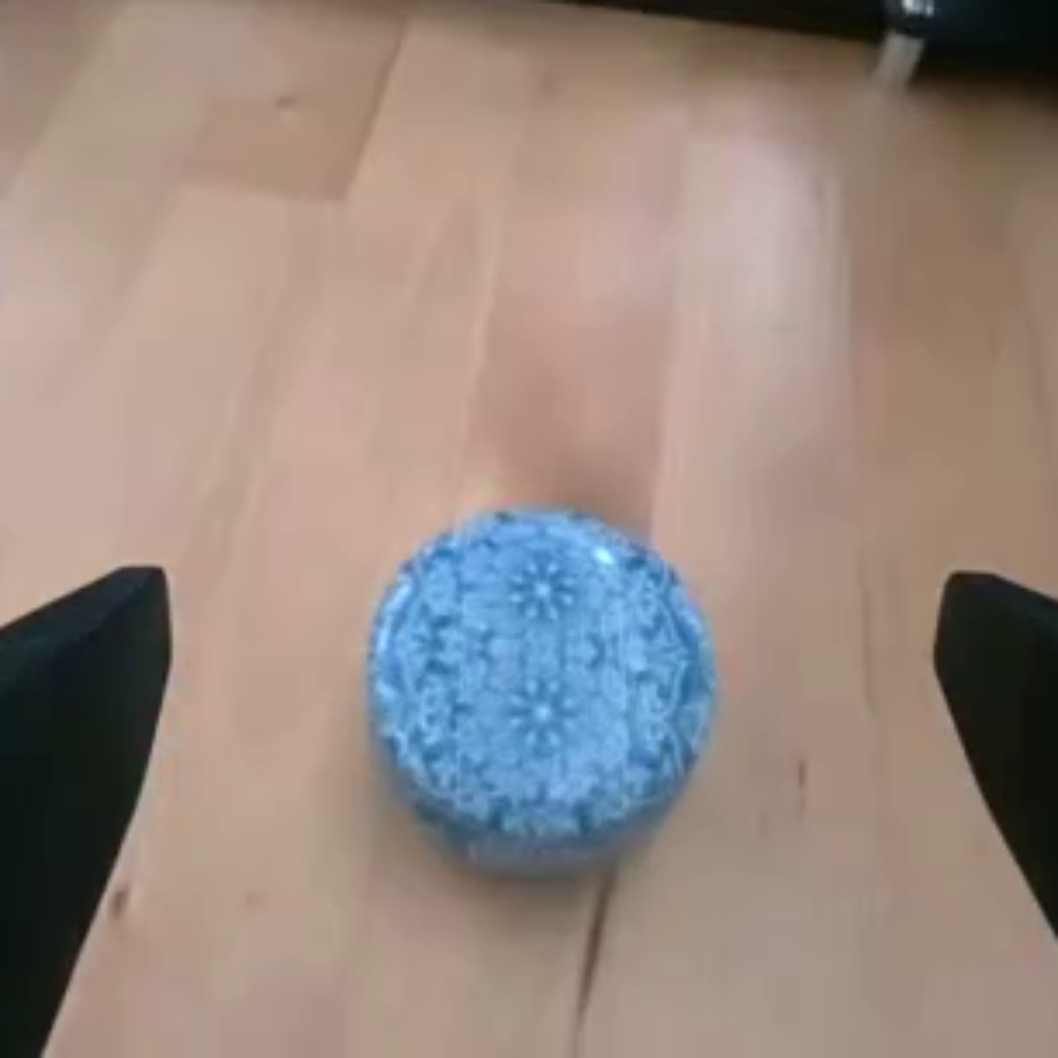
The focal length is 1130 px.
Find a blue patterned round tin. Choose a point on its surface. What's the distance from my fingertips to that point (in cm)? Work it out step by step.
Where the fingertips would meet: pixel (572, 627), depth ≈ 10.9 cm
Blue patterned round tin: pixel (537, 675), depth ≈ 19.3 cm
Ahead = object depth - fingertip depth = 19.3 - 10.9 = 8.4 cm
Right of the fingertips ≈ 0.2 cm
Down from the fingertips ≈ 2.3 cm
Distance = √(ahead² + right² + down²) = √(8.4² + 0.2² + 2.3²) = 8.7 cm
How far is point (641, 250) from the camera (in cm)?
31.0
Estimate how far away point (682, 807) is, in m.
0.221
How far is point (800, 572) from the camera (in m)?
0.253
